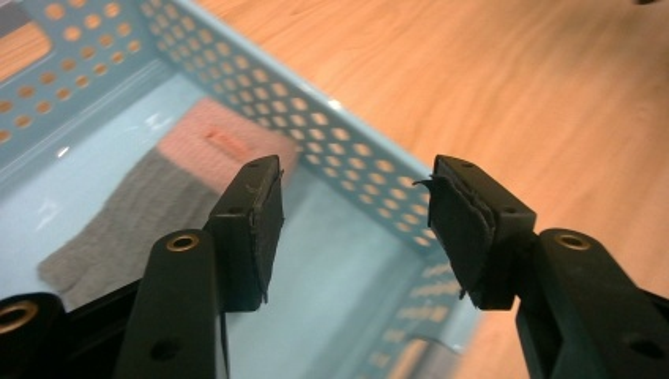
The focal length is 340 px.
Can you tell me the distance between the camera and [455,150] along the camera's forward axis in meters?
0.277

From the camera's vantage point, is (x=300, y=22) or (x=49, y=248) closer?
(x=49, y=248)

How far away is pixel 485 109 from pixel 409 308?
7.46 inches

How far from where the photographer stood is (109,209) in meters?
0.215

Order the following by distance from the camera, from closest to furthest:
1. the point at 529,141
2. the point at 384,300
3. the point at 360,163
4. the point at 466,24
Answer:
1. the point at 360,163
2. the point at 384,300
3. the point at 529,141
4. the point at 466,24

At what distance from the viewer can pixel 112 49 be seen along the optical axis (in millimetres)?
239

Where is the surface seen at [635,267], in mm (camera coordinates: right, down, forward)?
(223, 58, 253)

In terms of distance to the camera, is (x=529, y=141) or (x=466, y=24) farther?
(x=466, y=24)

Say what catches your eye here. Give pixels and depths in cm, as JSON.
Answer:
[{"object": "perforated blue plastic basket", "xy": [347, 149], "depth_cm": 19.8}]

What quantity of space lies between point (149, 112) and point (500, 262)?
266 mm

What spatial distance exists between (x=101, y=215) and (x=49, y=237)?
39 millimetres

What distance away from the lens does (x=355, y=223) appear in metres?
0.244

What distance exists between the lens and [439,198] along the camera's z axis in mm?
108

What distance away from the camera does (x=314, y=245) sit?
236mm

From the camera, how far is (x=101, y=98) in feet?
0.829

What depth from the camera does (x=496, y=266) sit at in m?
0.080

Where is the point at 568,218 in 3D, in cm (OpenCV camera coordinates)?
(18.1, 2.2, 26.3)

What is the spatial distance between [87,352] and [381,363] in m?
0.160
